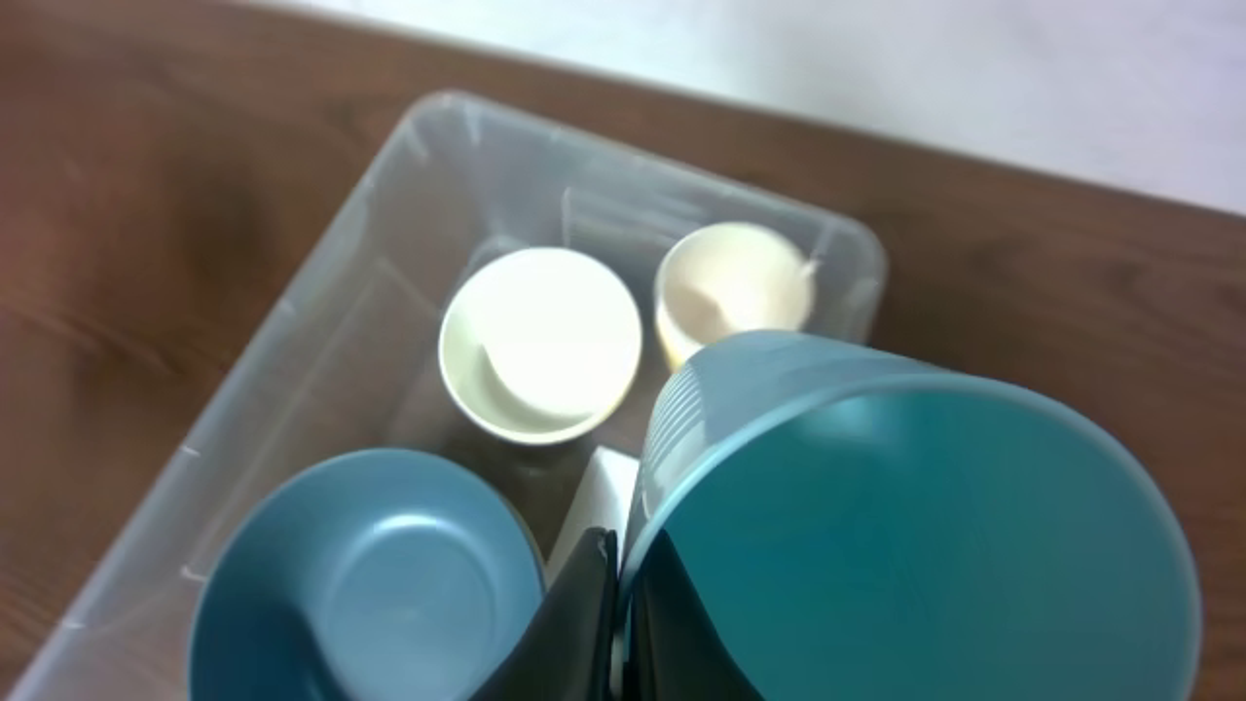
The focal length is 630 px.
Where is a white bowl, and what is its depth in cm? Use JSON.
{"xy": [538, 343], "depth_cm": 40.3}
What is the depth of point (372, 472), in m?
0.336
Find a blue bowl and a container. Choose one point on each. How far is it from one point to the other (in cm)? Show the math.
Blue bowl: pixel (370, 604), depth ≈ 35.8 cm
Container: pixel (491, 184), depth ≈ 40.9 cm
Gap across the image ≈ 25.9 cm
Depth gap = 40.9 - 35.8 = 5.1 cm
Total distance = sqrt(gap across the image^2 + depth gap^2) = sqrt(25.9^2 + 5.1^2) = 26.4 cm
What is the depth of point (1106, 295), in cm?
44.7
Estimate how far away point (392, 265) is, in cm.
38.1
